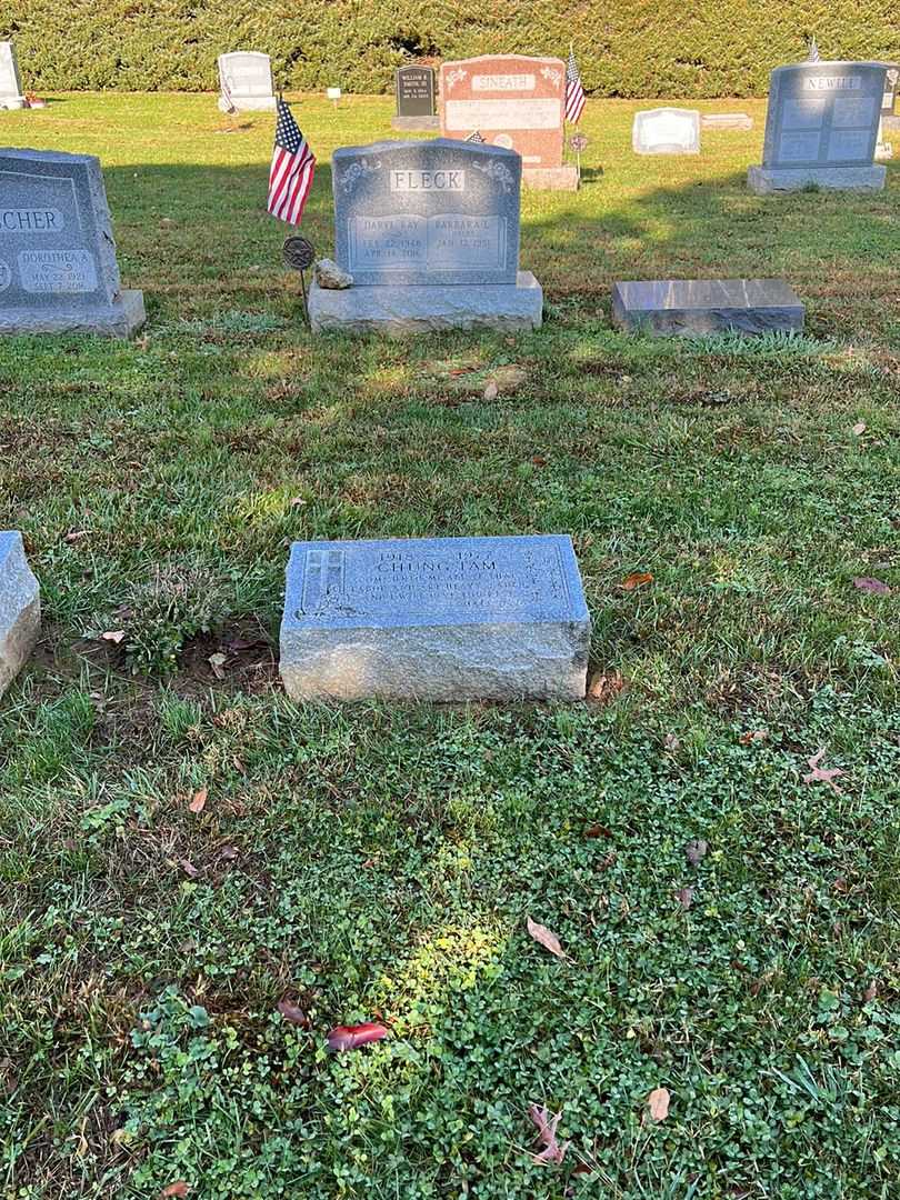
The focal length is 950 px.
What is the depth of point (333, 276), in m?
7.020
